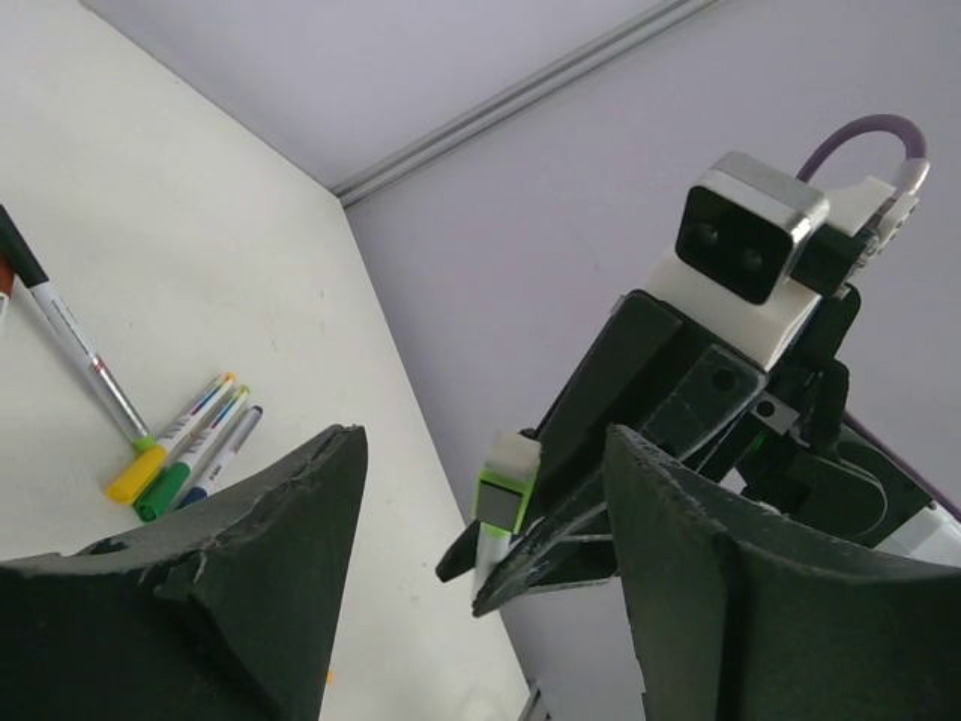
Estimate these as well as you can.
- end effector lateral offset to the yellow pen cap: 0.182 m left
- gripper advance to level with the yellow pen cap: 0.071 m
